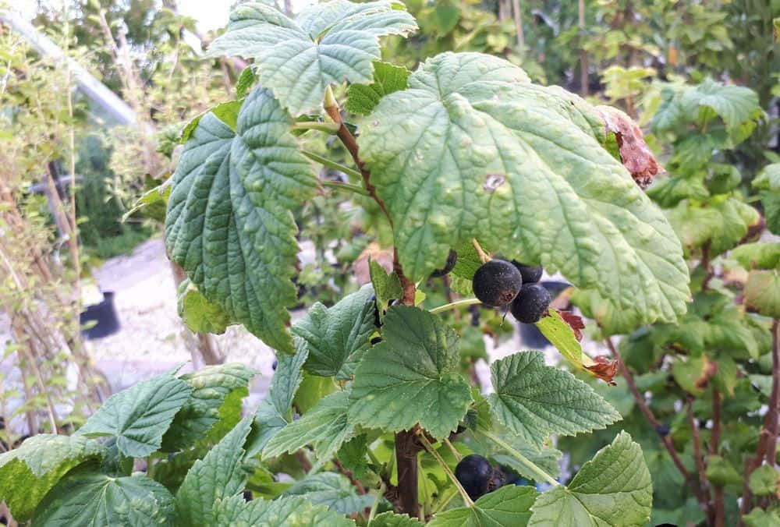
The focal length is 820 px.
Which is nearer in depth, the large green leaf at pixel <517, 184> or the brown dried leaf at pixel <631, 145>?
The large green leaf is nearer.

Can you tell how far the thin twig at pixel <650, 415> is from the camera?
Depth: 44.1 cm.

